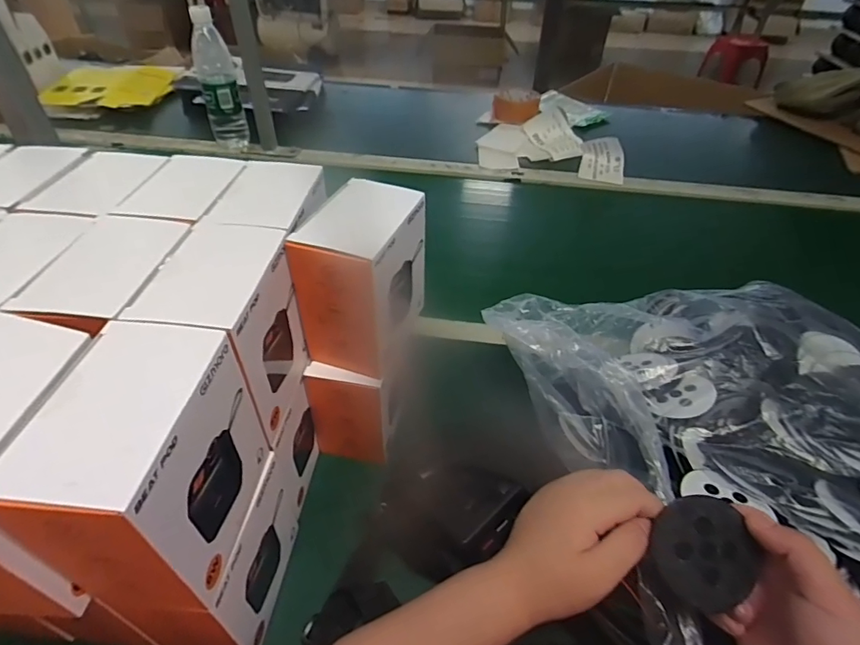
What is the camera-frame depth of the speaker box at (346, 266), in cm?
37.1
